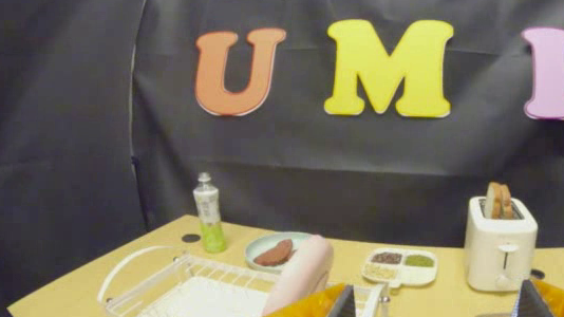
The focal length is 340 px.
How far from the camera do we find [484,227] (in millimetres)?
498

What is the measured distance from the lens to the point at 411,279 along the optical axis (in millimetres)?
588

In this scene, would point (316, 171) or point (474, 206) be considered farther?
point (316, 171)

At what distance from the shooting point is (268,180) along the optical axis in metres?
1.025

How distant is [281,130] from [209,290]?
0.554 metres

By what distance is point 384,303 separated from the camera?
18.38 inches

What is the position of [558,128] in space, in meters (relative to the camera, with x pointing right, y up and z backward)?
(0.701, 0.095, -0.665)

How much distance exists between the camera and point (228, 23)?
3.367 ft

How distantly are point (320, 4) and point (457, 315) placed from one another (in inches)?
37.23

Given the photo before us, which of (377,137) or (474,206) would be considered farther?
(377,137)

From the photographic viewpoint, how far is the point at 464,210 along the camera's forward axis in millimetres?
797

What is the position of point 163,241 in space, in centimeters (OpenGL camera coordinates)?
(-35.7, -24.8, -88.6)

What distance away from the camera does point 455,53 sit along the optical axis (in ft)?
2.504

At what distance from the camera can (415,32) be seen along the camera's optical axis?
0.800 metres

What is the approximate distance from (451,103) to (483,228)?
1.424 ft

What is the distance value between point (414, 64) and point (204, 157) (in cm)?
72.3

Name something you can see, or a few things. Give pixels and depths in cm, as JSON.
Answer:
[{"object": "round bowl", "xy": [276, 250], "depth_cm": 77.1}, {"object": "white toaster", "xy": [500, 245], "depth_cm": 47.6}, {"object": "small white divided dish", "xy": [400, 265], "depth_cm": 65.8}]

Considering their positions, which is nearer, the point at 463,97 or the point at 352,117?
the point at 463,97
